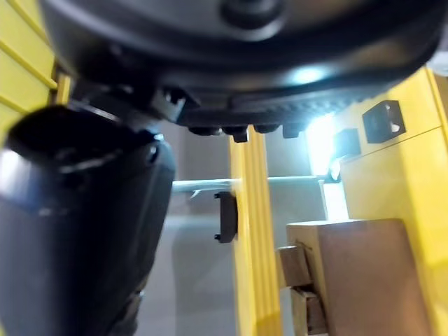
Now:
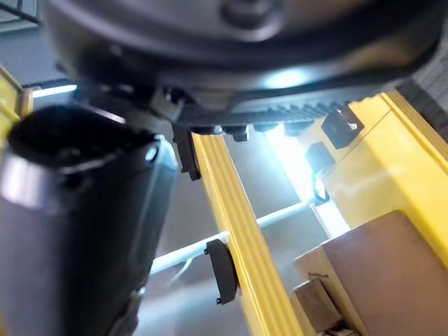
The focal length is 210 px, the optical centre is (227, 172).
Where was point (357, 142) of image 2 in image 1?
[391, 144]
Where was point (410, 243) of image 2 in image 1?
[395, 249]
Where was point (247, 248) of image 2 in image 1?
[258, 216]
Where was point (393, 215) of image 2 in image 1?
[393, 221]
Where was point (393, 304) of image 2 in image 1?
[357, 289]
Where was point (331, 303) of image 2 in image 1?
[306, 270]
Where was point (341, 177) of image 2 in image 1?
[362, 169]
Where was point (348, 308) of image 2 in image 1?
[319, 278]
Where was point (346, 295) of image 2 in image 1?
[321, 269]
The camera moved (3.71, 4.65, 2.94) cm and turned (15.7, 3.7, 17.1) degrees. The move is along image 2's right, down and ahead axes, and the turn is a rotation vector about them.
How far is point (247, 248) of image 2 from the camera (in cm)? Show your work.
Match in image 1: (258, 216)
Lens distortion: small
Without the rotation = (258, 216) rotated by (-15.7, -3.7, -17.1) degrees = (268, 269)
Parallax in x = 268 - 247 = 21 px
Pixels from centre = 268 - 227 = 41 px
Depth = (focal length * move right - pixels from centre * move ahead) / parallax = (210 * 3.71 - 41 * 2.94) / 21 = (779.1 - 120.54) / 21 = 658.56 / 21 = 31.4 cm
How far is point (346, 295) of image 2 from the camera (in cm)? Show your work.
Match in image 1: (321, 269)
Lens distortion: small
Without the rotation = (321, 269) rotated by (-15.7, -3.7, -17.1) degrees = (355, 308)
Parallax in y = 308 - 295 = 13 px
Pixels from centre = 308 - 172 = 136 px
Depth = (focal length * move down - pixels from centre * move ahead) / parallax = (210 * 4.65 - 136 * 2.94) / 13 = (976.5 - 399.84) / 13 = 576.66 / 13 = 44.4 cm
